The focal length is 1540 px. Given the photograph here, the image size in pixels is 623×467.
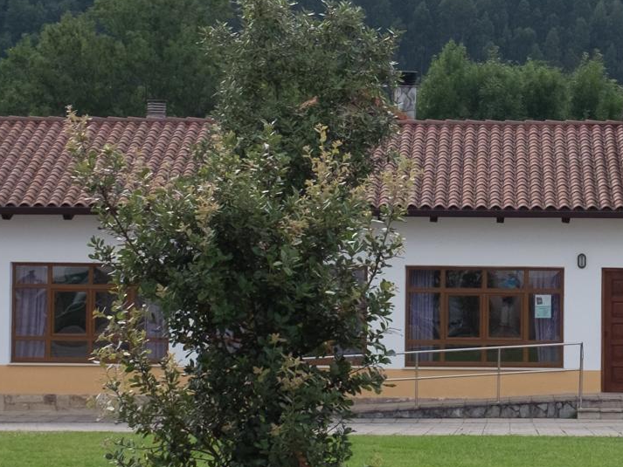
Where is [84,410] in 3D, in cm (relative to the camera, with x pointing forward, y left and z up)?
(2809, 409, -321)

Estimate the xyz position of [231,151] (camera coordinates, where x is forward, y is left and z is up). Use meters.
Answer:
(6.41, 0.33, 0.34)

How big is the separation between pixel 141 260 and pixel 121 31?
60.1m

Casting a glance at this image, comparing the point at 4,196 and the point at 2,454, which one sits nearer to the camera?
the point at 2,454

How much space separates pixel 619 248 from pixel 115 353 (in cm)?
2245

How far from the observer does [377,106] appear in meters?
16.6

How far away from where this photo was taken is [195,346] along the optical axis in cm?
636

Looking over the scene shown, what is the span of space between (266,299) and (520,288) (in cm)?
2230

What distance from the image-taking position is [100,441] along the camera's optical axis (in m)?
20.8

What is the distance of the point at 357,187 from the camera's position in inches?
260

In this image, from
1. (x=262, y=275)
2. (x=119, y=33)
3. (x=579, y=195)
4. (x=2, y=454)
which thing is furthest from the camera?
(x=119, y=33)

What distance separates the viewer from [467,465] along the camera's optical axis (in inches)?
688

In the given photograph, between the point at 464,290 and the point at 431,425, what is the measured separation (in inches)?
174

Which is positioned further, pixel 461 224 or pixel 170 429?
pixel 461 224

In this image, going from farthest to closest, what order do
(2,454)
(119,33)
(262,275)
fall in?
(119,33) → (2,454) → (262,275)

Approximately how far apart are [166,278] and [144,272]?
3.5 inches

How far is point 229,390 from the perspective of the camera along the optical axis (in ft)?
20.6

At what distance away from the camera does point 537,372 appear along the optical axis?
2797 centimetres

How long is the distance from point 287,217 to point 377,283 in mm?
591

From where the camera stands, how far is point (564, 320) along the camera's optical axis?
91.7 ft

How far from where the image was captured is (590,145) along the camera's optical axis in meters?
30.1

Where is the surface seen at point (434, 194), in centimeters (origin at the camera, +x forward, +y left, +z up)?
(2824, -227, 72)
